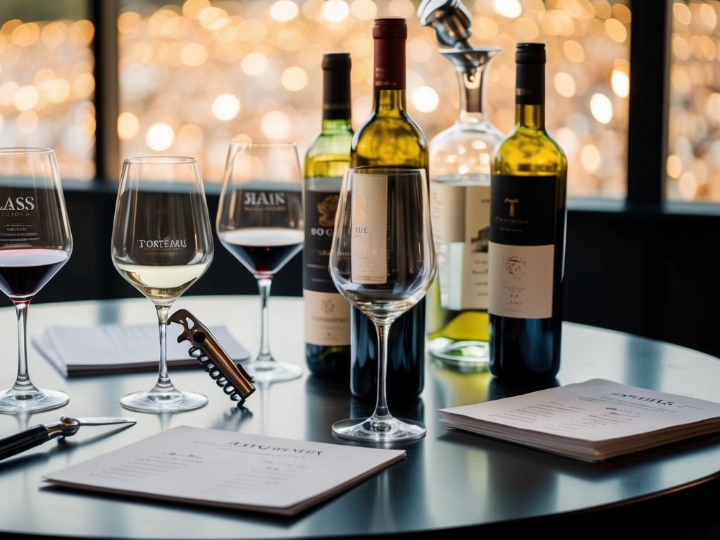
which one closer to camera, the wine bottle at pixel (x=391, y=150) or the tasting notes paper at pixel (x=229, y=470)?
The tasting notes paper.
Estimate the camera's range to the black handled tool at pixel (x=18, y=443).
Approx. 110.2 cm.
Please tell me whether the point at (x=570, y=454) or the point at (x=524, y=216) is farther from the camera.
The point at (x=524, y=216).
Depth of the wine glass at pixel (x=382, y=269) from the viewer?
Approx. 111.2 cm.
